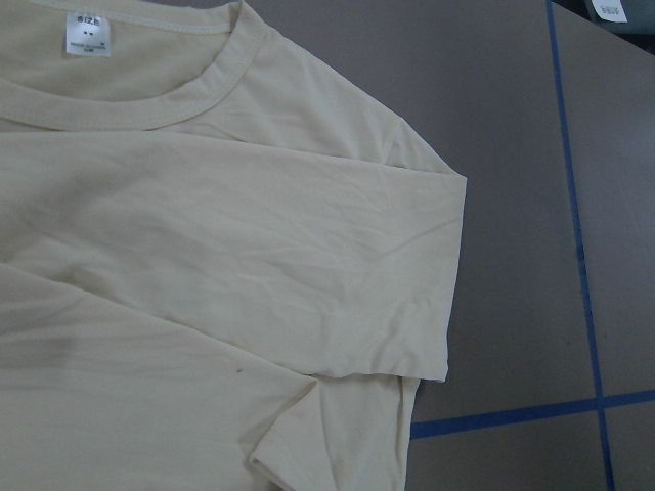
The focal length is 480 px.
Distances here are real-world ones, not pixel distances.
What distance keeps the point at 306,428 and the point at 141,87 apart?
0.677ft

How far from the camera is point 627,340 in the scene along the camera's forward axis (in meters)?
0.44

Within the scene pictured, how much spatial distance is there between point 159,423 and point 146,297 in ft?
0.20

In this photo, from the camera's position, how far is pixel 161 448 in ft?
0.74

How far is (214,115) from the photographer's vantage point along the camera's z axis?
27.5 cm

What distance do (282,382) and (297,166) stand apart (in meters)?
0.13

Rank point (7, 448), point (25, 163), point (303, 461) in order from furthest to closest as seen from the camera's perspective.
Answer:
1. point (303, 461)
2. point (25, 163)
3. point (7, 448)

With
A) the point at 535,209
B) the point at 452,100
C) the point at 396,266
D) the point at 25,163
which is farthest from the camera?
the point at 535,209

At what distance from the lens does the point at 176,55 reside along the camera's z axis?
0.27 metres

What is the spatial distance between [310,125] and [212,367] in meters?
0.16

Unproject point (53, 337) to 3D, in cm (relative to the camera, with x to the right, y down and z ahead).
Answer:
(-12.3, 4.0, 21.4)

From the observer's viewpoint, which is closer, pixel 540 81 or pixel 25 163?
pixel 25 163

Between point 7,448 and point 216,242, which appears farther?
point 216,242

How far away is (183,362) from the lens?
0.24 meters

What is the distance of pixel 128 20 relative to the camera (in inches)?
10.22

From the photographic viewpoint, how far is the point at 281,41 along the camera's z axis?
307 millimetres

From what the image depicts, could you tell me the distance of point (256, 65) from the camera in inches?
11.61

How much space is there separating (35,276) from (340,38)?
0.803ft

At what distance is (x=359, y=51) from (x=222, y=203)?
0.16 metres

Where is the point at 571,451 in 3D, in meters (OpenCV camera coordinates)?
(0.193, 0.161, 0.376)

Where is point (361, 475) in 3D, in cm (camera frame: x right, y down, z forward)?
(2.0, 13.2, 27.6)

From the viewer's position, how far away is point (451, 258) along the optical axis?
34.1 centimetres

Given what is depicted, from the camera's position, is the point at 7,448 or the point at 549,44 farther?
the point at 549,44
